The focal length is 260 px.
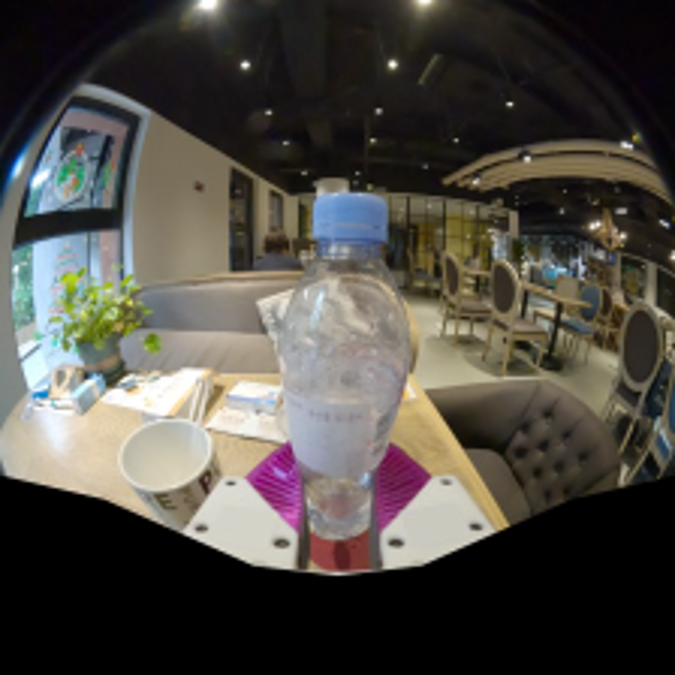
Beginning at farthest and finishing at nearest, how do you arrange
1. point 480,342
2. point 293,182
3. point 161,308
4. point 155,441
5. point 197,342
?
point 293,182 > point 480,342 > point 161,308 > point 197,342 > point 155,441

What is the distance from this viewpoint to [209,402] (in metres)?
0.444

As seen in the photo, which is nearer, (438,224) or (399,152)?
(399,152)

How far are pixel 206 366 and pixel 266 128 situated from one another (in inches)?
142.09

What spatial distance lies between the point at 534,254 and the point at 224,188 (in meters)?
7.332

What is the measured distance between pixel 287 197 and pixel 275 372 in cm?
576.5

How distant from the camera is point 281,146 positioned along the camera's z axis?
11.815ft

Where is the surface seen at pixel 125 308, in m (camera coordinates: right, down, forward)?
(-0.512, -0.065, 0.468)

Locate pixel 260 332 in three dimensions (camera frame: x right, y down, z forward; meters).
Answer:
(-0.438, -0.017, 1.427)

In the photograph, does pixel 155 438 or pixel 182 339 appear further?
pixel 182 339

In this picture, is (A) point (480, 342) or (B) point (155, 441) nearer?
(B) point (155, 441)

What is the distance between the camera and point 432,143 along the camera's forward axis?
3311mm

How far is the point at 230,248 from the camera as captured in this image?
3498 millimetres

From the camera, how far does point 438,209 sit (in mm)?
5542

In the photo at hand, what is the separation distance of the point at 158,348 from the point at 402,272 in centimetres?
599.9

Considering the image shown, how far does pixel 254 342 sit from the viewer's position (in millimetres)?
1288

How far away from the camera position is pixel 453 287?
2744mm

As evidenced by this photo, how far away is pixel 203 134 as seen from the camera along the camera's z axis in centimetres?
193.8

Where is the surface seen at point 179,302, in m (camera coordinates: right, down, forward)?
(-0.985, -0.205, 1.400)

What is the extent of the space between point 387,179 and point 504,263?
4410 millimetres

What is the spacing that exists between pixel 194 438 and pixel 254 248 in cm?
471.5

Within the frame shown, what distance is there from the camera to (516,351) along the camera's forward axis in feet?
8.330

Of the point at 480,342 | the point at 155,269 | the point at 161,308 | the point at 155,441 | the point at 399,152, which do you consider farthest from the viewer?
the point at 399,152
